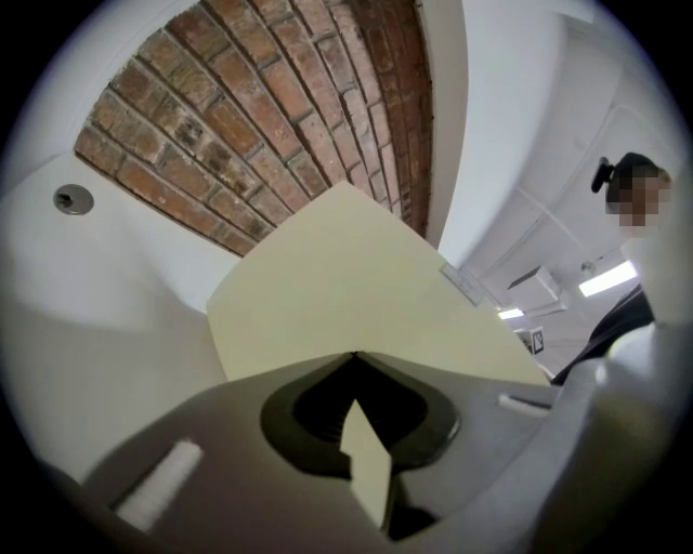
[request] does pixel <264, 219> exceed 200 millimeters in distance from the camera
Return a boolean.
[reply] true
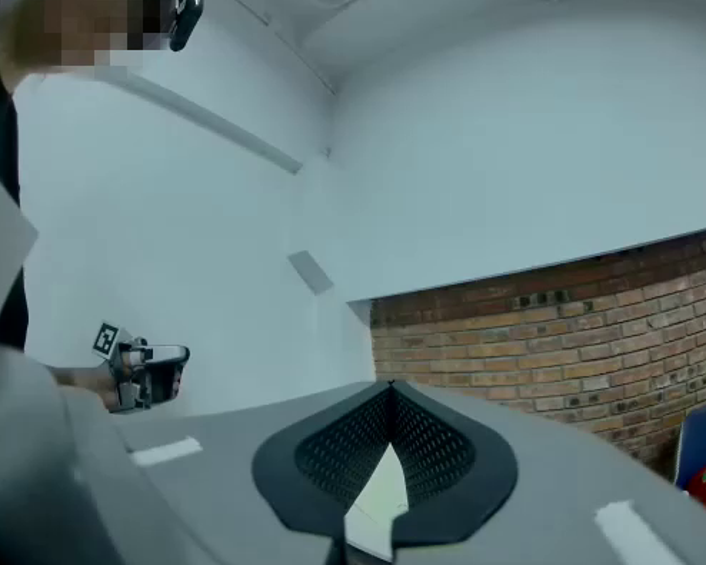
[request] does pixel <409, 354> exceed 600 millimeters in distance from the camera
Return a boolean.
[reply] true
